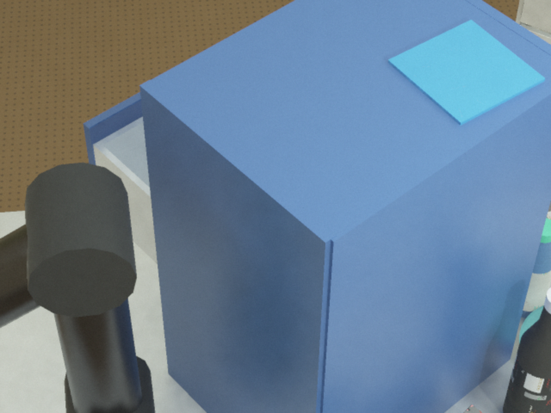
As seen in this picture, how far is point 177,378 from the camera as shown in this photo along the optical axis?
1543mm

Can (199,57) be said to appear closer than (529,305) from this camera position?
Yes

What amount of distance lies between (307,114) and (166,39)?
2208 millimetres

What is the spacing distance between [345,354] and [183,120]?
0.917ft

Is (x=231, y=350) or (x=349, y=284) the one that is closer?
(x=349, y=284)

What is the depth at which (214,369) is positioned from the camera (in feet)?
4.69

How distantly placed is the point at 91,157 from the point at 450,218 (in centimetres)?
45.8

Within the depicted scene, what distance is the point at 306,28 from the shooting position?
1260 millimetres

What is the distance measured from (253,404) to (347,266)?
334mm

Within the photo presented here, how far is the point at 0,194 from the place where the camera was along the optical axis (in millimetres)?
2946

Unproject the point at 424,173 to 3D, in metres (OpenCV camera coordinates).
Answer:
(0.135, -0.030, 1.125)

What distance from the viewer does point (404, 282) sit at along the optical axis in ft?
4.00

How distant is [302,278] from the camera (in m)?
1.14

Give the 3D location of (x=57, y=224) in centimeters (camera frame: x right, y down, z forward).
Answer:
(-19.5, 1.6, 111.2)

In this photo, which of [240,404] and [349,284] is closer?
[349,284]

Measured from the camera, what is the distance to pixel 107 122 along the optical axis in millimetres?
1423

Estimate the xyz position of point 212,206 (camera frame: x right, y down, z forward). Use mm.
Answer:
(-62, 0, 1211)

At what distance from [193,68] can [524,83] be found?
12.70 inches

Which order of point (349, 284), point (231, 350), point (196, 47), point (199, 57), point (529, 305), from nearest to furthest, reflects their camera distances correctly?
1. point (349, 284)
2. point (199, 57)
3. point (231, 350)
4. point (529, 305)
5. point (196, 47)

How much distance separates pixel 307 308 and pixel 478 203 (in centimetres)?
20.9

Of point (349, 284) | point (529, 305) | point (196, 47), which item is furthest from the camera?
point (196, 47)

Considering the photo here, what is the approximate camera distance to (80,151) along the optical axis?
3046 mm

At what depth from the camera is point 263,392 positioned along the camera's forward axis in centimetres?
134.8
